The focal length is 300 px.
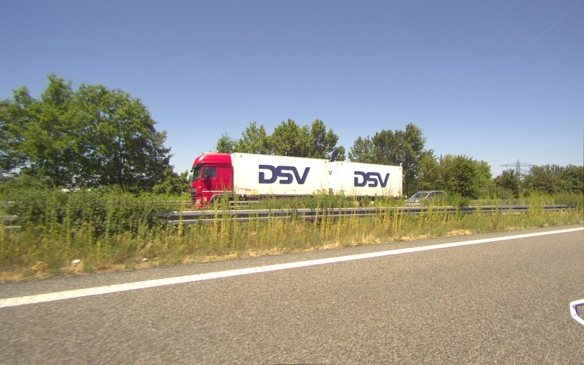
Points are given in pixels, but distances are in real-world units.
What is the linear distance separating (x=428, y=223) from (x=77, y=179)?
87.4 feet

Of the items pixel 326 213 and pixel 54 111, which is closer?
pixel 326 213

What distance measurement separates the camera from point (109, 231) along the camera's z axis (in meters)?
5.91

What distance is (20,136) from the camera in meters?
25.4

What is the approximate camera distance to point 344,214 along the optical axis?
30.5 ft

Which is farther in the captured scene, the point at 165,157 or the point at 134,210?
the point at 165,157

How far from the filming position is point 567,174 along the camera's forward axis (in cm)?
7690

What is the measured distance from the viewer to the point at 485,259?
20.7ft

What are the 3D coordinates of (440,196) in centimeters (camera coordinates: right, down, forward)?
(601, 46, 1232)

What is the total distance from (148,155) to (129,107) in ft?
15.2

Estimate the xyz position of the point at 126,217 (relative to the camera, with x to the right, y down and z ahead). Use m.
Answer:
(-3.54, 0.65, 6.31)

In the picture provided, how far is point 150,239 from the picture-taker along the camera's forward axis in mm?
6011

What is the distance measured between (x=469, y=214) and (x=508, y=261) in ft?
22.4

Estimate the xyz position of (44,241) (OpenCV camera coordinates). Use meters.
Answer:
(-4.35, 0.95, 5.22)

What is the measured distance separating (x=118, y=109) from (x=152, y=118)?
4.08m

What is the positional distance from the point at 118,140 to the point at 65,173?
5.21 meters

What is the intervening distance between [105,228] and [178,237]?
134cm

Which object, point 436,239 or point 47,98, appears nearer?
point 436,239

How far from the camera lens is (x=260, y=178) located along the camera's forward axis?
21.0 meters

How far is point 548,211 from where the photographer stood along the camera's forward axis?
1579 cm

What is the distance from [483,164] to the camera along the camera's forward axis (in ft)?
217

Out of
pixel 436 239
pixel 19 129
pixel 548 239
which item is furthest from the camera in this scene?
pixel 19 129

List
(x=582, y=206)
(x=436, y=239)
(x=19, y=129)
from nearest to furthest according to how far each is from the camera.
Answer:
1. (x=436, y=239)
2. (x=582, y=206)
3. (x=19, y=129)
